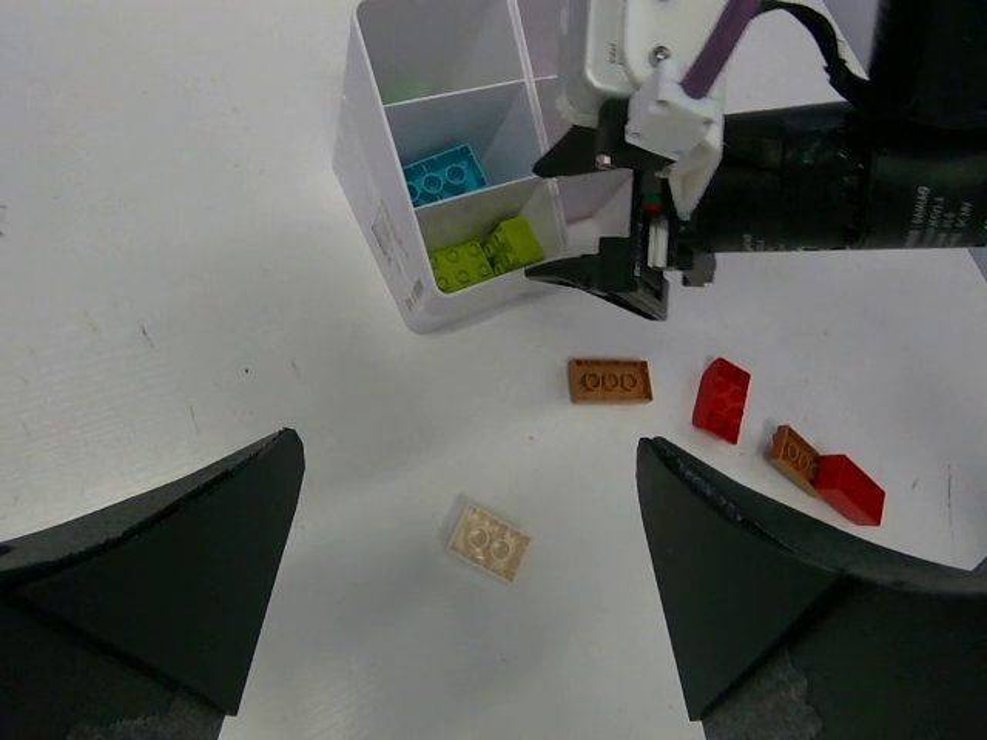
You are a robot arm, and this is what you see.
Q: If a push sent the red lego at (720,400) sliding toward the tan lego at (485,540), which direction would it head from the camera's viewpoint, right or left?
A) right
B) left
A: B) left
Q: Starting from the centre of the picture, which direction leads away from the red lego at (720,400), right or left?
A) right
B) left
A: B) left
